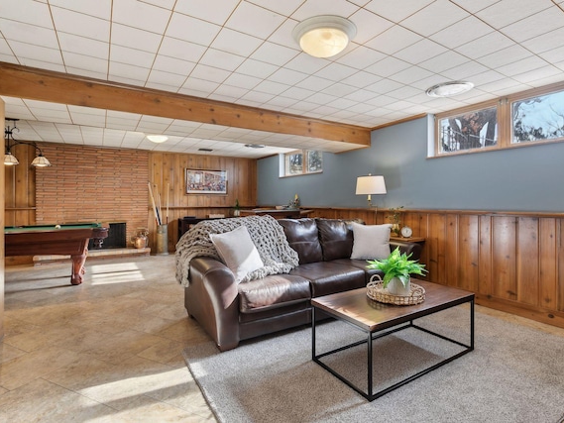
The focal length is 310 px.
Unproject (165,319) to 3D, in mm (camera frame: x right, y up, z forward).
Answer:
(-1175, -1087, 3112)

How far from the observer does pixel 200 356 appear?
234cm

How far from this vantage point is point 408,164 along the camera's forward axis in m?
4.38

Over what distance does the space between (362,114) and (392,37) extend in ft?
6.44

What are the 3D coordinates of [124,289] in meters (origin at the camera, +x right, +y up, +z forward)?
(-2.13, -1.06, 4.20)

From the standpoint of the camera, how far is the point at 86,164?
252 inches

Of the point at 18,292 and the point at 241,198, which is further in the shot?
the point at 241,198

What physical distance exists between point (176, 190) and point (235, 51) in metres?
5.47

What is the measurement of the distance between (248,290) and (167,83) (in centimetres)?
224

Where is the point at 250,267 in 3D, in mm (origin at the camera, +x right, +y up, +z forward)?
(-286, -513, 2793)

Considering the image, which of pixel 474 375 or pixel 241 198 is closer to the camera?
pixel 474 375

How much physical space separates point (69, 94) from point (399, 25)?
2.93m

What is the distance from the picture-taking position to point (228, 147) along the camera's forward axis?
666cm

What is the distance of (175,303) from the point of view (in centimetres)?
360

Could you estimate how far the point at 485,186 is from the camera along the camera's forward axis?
11.6ft

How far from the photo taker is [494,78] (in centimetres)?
295

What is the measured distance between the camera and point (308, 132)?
4400 millimetres

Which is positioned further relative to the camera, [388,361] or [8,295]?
[8,295]

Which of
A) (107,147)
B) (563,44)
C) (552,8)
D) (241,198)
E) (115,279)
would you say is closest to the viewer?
(552,8)

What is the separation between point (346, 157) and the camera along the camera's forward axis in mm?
5449

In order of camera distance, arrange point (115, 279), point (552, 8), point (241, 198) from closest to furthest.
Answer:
point (552, 8) < point (115, 279) < point (241, 198)

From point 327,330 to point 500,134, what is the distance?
293 centimetres

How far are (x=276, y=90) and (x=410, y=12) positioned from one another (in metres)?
1.65
